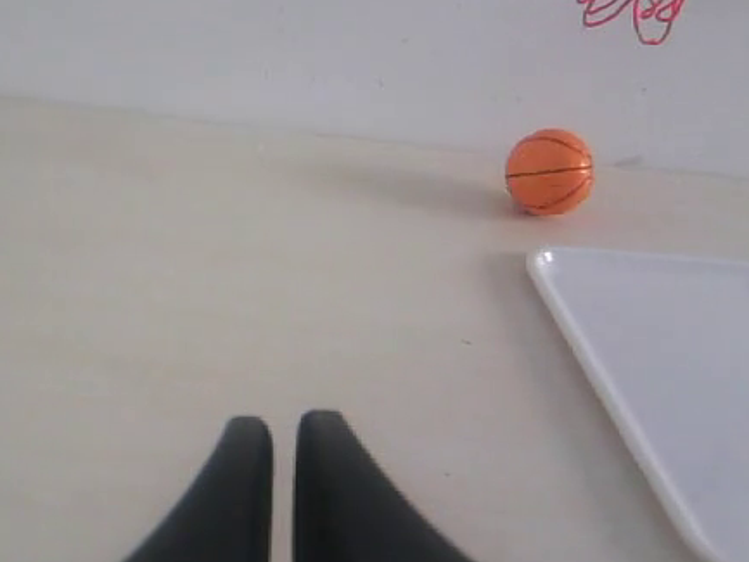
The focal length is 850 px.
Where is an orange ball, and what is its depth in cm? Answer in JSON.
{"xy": [550, 168], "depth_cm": 59.6}
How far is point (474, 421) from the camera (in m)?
0.417
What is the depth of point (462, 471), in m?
0.388
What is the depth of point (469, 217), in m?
0.611
